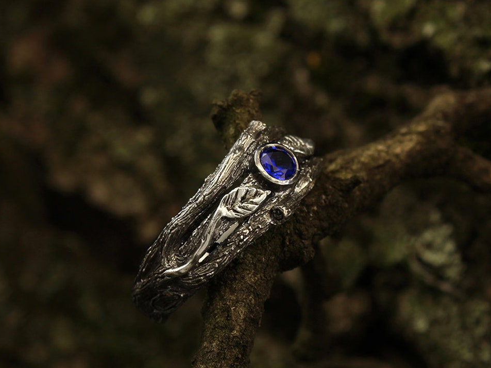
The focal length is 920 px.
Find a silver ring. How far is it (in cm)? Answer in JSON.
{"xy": [226, 215], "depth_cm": 8.4}
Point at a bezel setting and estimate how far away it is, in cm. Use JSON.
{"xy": [265, 172], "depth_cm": 8.6}
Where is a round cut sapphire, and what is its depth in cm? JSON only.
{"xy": [278, 163], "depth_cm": 8.7}
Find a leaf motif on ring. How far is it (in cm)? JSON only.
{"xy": [240, 202], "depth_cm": 8.5}
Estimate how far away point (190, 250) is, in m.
0.084
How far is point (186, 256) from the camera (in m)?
0.084
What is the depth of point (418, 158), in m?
0.099
